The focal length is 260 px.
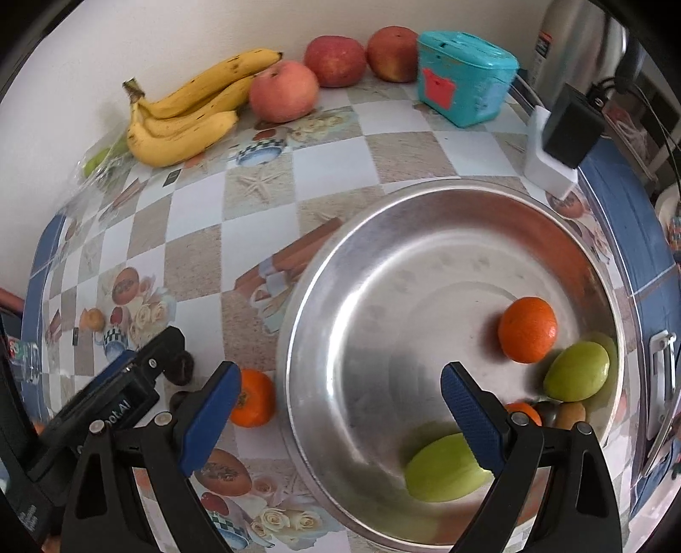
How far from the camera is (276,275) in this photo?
0.181 meters

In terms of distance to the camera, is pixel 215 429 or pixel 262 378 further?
pixel 262 378

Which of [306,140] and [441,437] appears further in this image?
[306,140]

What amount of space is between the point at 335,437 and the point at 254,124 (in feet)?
1.018

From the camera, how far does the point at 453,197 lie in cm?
14.9

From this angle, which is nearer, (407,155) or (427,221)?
(427,221)

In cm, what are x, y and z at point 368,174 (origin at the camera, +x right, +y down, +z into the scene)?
(2.4, -9.5, 19.4)

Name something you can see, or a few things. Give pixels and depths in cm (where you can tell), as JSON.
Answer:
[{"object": "steel bowl", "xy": [341, 272], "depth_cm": 15.1}, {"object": "loose orange", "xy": [254, 398], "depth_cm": 13.2}, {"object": "plugged charger", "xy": [562, 136]}]

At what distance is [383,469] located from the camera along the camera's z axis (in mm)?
134

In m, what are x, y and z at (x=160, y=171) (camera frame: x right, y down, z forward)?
(-0.226, -0.153, 0.247)

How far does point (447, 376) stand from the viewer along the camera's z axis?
0.108m

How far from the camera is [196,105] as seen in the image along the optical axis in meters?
0.234

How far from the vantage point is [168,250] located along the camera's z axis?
204mm

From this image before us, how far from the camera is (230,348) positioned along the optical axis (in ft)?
0.562

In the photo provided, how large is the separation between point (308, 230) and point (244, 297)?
0.068m

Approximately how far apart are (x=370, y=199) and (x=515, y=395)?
6.90 inches

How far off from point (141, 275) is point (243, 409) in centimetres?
18.0

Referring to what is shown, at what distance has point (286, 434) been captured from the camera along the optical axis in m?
0.120
